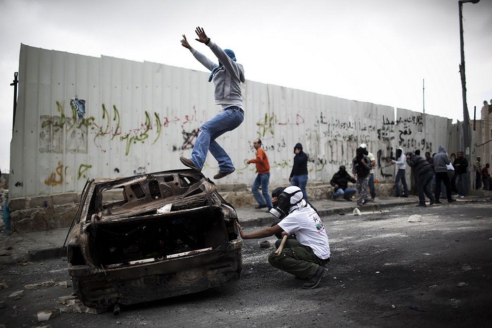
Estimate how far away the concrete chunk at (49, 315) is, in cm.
358.0
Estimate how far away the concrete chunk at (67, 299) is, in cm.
404.7
